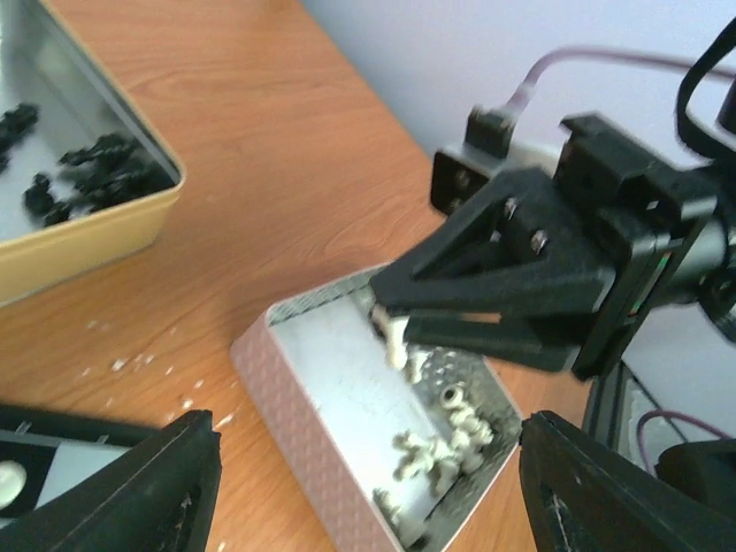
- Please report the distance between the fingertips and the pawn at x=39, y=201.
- 0.263 metres
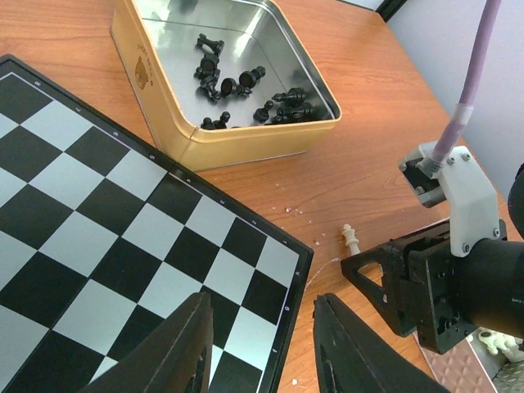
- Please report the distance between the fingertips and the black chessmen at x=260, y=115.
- 0.275 metres
